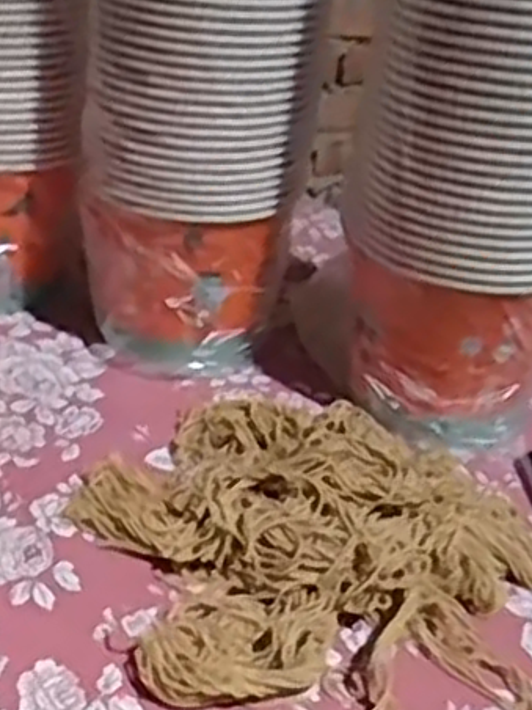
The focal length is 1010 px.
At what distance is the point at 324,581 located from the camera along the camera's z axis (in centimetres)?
57.0

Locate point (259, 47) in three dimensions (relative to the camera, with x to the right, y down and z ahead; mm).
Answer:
(-6, -209, 730)

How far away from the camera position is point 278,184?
78.3 centimetres

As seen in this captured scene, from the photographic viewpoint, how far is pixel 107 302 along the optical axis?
0.819 metres

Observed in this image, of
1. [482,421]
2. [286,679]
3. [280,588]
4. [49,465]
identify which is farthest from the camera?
[482,421]

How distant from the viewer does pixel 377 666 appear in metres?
0.534

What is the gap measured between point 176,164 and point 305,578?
13.35 inches

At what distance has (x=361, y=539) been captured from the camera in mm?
578

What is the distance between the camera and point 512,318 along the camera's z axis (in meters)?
0.715

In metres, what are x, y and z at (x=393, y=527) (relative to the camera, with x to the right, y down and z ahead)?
(0.072, 0.100, 0.585)

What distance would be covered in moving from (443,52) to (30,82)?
0.317 metres

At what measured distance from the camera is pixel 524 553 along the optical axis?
63.4 centimetres

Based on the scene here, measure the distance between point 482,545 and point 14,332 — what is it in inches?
16.94

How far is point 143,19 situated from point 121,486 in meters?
0.321

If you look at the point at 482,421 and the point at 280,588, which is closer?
the point at 280,588

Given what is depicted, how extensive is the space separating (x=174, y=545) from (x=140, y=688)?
0.336ft

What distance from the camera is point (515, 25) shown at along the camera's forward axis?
2.110 ft

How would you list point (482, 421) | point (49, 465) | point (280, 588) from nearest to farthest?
point (280, 588)
point (49, 465)
point (482, 421)

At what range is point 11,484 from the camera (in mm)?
658

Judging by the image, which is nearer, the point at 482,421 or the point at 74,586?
the point at 74,586

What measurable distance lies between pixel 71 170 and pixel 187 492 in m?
0.352

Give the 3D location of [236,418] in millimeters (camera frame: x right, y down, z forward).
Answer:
(-22, 45, 706)
